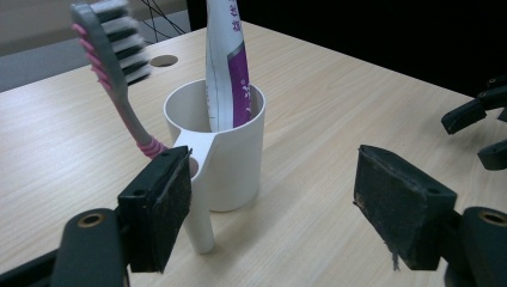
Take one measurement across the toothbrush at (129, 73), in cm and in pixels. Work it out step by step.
Actual span ≈ 1.8 cm
Edge pixels: (102, 86), (149, 64)
Apparent span = √((149 - 102)² + (86 - 64)²) = 52 px
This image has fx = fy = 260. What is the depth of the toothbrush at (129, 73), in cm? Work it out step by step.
Distance from the camera = focal length · actual span / apparent span = 260 · 1.8 / 52 = 9.0 cm
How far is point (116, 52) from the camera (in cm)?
8.5
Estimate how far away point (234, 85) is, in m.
0.204
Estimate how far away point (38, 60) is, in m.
1.639
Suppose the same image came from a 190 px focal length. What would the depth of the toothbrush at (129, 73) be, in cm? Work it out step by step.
Distance from the camera = focal length · actual span / apparent span = 190 · 1.8 / 52 = 6.6 cm
